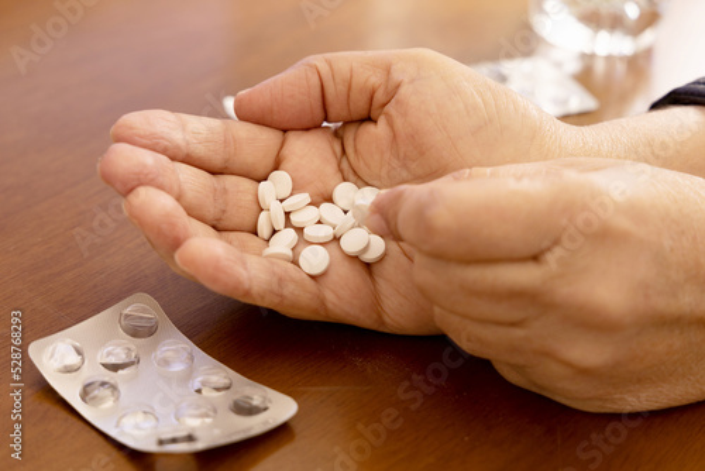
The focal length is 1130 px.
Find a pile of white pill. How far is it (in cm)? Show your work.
Pixel: (316, 223)
Edges: (261, 212), (382, 239)
Apparent size = sqrt((382 - 261)^2 + (239 - 212)^2) = 124 px
Physical size: about 4.2 cm
Distance from the camera = focal length * physical size / apparent size = 1130 * 4.2 / 124 = 38.3 cm
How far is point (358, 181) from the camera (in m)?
0.400
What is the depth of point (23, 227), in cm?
39.7
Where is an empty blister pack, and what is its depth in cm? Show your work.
Pixel: (154, 384)
Edges: (35, 341), (281, 423)
Apparent size = sqrt((281 - 35)^2 + (423 - 341)^2) = 259 px
Physical size: about 7.7 cm
Distance from the camera = focal length * physical size / apparent size = 1130 * 7.7 / 259 = 33.6 cm
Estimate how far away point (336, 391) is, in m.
0.344
